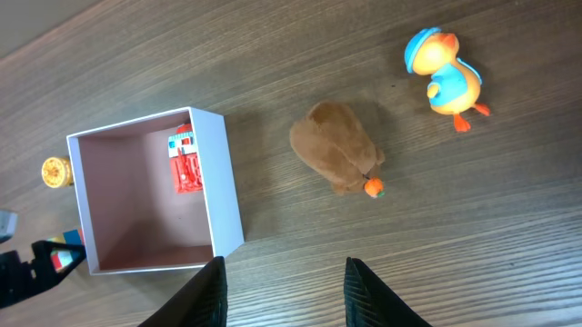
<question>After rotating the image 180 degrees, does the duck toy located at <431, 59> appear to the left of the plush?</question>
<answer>yes</answer>
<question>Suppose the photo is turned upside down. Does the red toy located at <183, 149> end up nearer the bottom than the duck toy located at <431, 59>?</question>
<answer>no</answer>
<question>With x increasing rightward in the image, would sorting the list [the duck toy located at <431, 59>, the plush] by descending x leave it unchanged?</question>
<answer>yes</answer>
